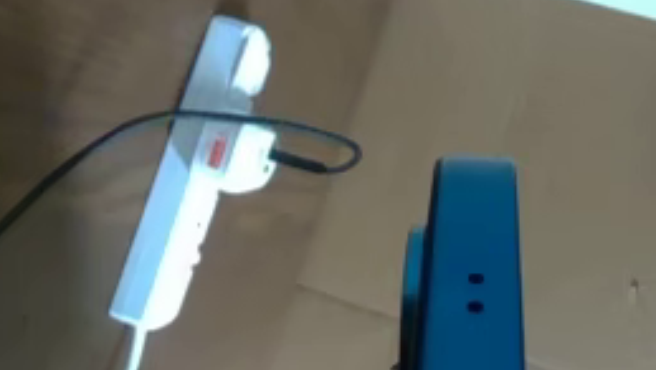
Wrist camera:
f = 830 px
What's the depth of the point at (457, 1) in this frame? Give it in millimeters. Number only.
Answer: 946
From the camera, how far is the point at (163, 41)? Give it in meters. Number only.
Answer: 0.500
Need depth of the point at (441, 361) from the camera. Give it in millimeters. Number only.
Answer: 83
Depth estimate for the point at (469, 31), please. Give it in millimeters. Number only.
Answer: 937
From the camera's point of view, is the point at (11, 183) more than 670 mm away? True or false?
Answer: false
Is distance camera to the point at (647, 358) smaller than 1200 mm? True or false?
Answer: true
